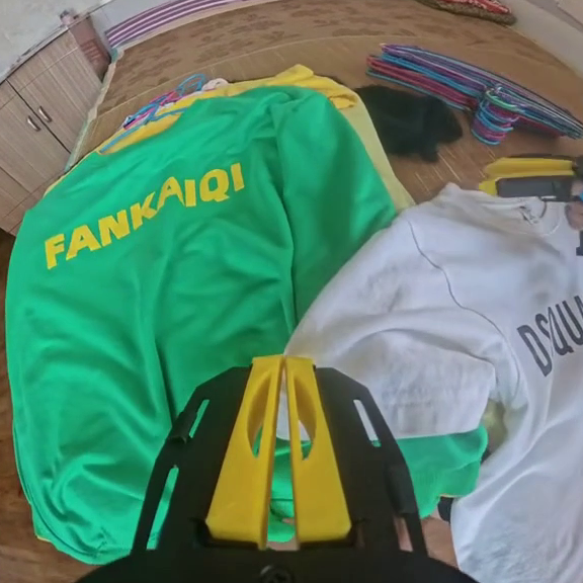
**If I'm looking through this camera, how far away is pixel (230, 161) in inches? Round it. Tell me briefly.**
About 18 inches.

**If I'm looking through this camera, how far away is pixel (246, 176) in inches? Round it. Tell me briefly.**
About 17 inches.

**If I'm looking through this camera, how far away is pixel (75, 261) in inches? Round it. Tell me briefly.**
About 15 inches.

**If I'm looking through this camera, how far away is pixel (339, 441) in inches? Round it. Tell me briefly.**
About 3 inches.

**If I'm looking through this camera, how far away is pixel (188, 275) in inches? Round it. Tell me briefly.**
About 14 inches.

**If I'm looking through this camera, how far away is pixel (382, 493) in inches? Round it. Tell me briefly.**
About 2 inches.

